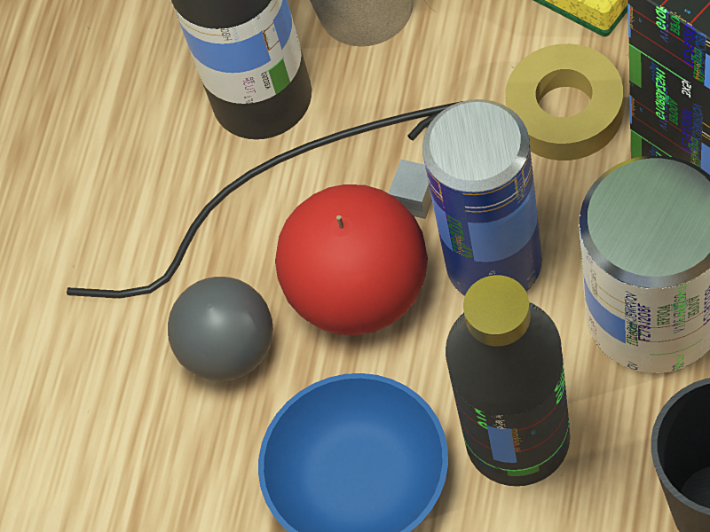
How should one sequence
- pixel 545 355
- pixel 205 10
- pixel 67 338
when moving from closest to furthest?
pixel 545 355
pixel 205 10
pixel 67 338

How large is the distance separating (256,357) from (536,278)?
0.16 metres

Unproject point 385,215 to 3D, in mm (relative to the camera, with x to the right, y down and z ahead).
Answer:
(16, -27, 1026)

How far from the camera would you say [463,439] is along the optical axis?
3.402ft

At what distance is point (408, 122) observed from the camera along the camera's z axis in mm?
1131

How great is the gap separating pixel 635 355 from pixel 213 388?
0.755ft

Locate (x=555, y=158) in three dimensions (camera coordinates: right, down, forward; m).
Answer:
(0.113, -0.061, 1.105)

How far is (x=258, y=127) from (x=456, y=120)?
0.621 feet

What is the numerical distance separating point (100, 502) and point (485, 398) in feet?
0.80

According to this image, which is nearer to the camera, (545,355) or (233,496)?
(545,355)

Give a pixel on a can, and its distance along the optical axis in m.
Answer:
(483,193), 0.957 m

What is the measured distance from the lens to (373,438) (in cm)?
104.0

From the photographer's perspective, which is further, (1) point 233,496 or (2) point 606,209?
(1) point 233,496

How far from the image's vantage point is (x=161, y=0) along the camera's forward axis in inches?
47.01

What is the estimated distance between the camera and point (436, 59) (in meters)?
1.15

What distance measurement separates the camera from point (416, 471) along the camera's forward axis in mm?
1025

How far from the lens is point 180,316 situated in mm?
1035

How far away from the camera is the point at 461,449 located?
40.72 inches
